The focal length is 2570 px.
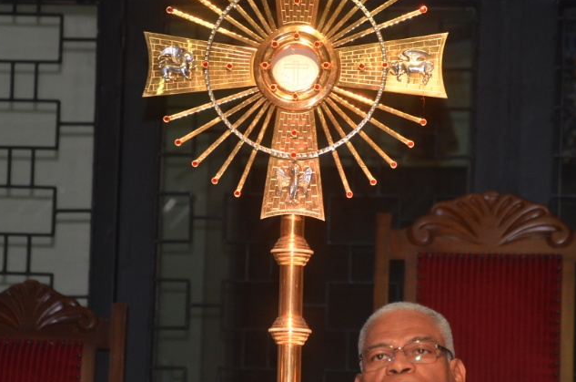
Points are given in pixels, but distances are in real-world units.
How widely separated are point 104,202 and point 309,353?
3.02 ft

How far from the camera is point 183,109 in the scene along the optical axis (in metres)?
9.28

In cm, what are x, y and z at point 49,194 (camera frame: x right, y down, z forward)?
(-86, 1, 925)

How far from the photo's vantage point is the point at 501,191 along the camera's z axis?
883 cm

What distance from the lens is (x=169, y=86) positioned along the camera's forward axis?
18.6 feet

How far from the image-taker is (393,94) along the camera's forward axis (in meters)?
9.12

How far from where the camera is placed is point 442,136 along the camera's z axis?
29.7 ft

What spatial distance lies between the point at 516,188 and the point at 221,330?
3.73ft

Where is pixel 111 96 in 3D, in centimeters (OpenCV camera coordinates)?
(-63, -34, 918)

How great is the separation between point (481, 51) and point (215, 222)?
1115 mm

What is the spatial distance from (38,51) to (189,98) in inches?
22.5

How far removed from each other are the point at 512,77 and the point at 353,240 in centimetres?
79

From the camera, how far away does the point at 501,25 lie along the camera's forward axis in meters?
8.99

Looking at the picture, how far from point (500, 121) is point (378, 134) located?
17.3 inches

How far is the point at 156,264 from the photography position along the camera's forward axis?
29.8 feet

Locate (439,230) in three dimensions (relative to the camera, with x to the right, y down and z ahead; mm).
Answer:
(430, 111, 7326)

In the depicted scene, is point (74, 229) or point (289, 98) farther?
point (74, 229)

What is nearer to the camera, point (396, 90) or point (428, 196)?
point (396, 90)

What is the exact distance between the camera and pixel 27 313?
7360 mm

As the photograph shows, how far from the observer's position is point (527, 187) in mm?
8795

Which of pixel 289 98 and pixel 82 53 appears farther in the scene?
pixel 82 53
